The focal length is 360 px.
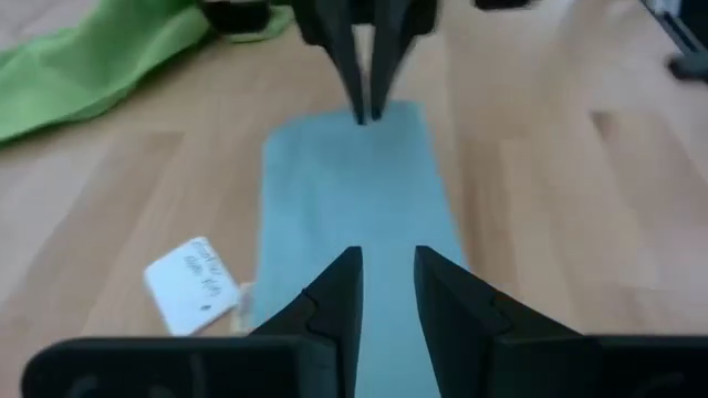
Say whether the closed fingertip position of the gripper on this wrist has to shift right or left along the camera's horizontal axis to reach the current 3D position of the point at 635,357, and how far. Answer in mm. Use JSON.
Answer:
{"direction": "right", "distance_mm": 18}

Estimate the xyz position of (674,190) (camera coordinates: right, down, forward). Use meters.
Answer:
(0.186, -0.007, 0.207)

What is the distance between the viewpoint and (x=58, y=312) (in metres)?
0.176

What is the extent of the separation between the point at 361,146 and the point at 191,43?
0.193 metres

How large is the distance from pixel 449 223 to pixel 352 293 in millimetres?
130

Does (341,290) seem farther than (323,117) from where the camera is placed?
No

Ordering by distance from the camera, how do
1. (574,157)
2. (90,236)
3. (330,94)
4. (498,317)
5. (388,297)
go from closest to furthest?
(498,317), (388,297), (90,236), (574,157), (330,94)

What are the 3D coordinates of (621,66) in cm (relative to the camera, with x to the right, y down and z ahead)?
(20.8, -10.7, 27.9)

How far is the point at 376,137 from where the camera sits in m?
0.234

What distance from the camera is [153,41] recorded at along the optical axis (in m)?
0.289

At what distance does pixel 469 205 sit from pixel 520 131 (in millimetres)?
76

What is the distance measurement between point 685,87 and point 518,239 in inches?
7.83

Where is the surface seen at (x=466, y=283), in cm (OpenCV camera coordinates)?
(2.4, 1.8, 7.9)

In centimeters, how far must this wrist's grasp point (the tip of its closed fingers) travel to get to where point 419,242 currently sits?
7.9

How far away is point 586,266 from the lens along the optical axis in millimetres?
181

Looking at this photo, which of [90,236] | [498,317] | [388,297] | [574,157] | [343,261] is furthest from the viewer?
[574,157]

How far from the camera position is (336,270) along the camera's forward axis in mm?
87

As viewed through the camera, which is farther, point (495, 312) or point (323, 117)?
point (323, 117)

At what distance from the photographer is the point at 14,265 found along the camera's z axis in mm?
193

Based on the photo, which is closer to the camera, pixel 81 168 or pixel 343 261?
pixel 343 261

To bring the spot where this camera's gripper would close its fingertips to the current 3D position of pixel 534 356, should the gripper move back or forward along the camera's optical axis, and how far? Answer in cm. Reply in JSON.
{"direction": "back", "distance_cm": 6.3}

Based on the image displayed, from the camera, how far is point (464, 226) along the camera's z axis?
0.198 m

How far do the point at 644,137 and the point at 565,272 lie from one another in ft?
0.413

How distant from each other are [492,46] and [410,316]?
0.246m

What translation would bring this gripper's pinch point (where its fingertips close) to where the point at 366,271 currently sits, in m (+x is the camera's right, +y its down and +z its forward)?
(-0.005, 0.015, 0.068)

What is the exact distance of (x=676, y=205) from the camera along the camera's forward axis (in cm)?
20.1

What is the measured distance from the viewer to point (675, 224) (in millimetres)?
193
